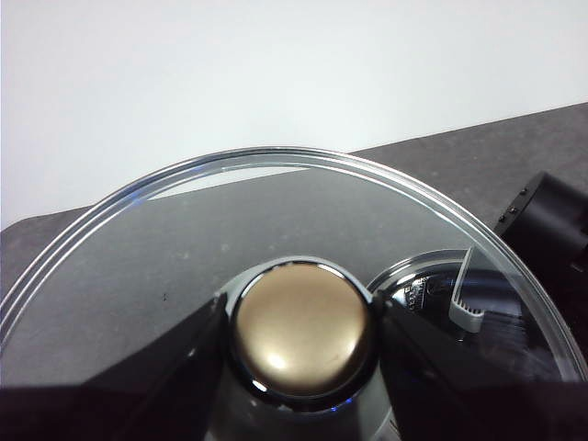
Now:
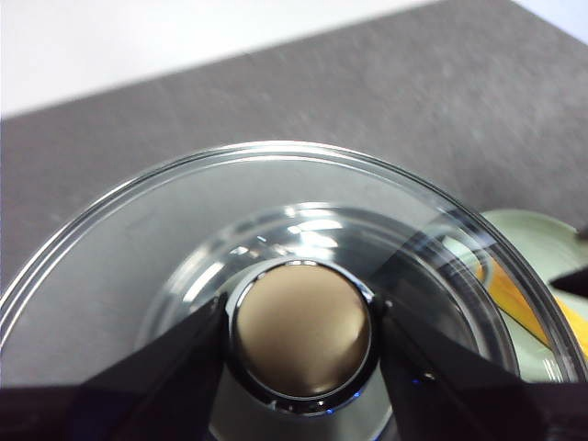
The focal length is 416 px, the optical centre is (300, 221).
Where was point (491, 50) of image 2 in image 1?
out of view
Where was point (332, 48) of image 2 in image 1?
[497, 137]
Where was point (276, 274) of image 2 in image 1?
moved
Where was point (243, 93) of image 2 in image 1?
[415, 169]
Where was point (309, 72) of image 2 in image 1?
[474, 156]
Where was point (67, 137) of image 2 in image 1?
[280, 192]
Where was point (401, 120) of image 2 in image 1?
hidden
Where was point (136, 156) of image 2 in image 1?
[328, 209]
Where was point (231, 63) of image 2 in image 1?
[406, 147]
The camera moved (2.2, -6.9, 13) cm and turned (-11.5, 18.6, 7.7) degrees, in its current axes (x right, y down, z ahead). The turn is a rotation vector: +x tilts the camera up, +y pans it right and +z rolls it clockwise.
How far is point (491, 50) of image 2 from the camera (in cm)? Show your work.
Same point in image 1: out of view, so can't triangulate
Depth by eye ≈ 75.3 cm
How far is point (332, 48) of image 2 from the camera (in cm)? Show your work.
Same point in image 1: (497, 137)
Lens distortion: small
With the camera's turn undone = (497, 137) rotated by (11.5, -18.6, -7.7) degrees = (339, 40)
Shift in y = 40 - 48 = -8 px, too small to triangulate
Depth by eye ≈ 74.9 cm
